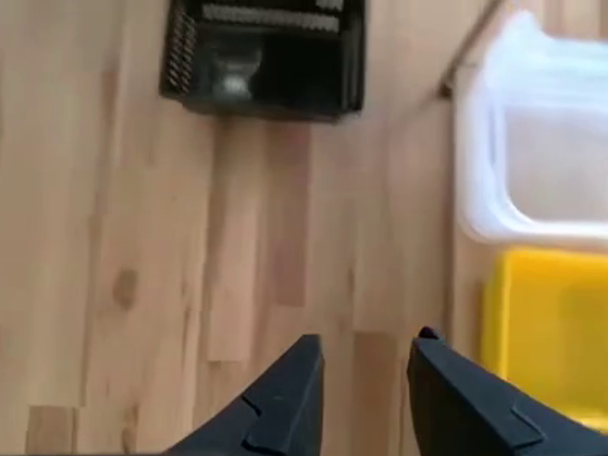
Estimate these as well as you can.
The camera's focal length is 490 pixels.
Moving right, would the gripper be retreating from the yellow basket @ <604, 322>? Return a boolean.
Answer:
false
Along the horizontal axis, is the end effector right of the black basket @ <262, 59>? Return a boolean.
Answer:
true
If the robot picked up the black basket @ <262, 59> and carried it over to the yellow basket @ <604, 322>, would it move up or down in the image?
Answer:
down
